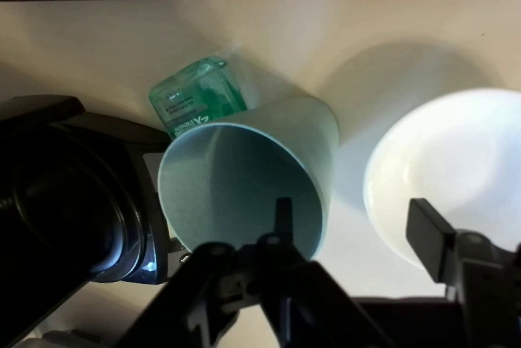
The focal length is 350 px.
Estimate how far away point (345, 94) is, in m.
0.26
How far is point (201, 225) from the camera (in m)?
0.20
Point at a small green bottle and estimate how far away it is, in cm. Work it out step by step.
Pixel: (197, 94)
Endpoints: (155, 111), (237, 79)
Size in pixels = √((237 - 155)² + (111 - 79)²) = 88 px
Actual size ≈ 6.5 cm
Depth = focal length · actual size / size in pixels = 350 · 6.5 / 88 = 25.9 cm
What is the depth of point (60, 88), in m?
0.34
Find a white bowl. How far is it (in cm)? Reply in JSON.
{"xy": [462, 159], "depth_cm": 24.9}
